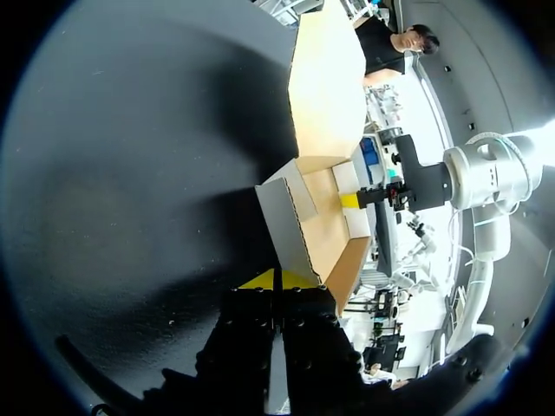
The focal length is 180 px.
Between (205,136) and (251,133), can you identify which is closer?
(205,136)

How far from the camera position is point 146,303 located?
65 millimetres

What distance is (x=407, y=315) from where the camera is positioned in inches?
140.76

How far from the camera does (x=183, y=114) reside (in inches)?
3.99

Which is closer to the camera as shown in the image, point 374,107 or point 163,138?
point 163,138

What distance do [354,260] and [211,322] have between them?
8.30 inches

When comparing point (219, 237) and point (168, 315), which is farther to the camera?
point (219, 237)

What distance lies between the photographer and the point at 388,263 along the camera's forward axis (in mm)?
1204

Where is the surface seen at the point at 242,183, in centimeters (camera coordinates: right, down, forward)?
(-2.8, -1.5, 13.7)

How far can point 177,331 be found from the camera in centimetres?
7.3

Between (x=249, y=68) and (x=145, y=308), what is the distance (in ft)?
0.78

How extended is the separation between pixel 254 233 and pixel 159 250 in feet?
0.24

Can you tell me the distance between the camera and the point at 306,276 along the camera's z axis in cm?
11.0

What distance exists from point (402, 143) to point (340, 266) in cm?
19.7

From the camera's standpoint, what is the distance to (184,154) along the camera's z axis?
100mm

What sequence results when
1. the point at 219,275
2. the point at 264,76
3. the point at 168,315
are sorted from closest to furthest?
the point at 168,315 < the point at 219,275 < the point at 264,76

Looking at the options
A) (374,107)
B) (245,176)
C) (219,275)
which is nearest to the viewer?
(219,275)

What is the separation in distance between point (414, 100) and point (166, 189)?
5.25 metres

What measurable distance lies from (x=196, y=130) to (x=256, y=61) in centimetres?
15.2

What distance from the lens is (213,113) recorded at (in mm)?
122

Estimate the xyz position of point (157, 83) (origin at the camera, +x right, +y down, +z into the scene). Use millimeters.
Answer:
(-83, -82, 84)

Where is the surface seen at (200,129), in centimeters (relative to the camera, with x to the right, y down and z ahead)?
(-5.4, -5.1, 11.2)

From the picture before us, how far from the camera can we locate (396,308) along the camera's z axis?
5.033 ft
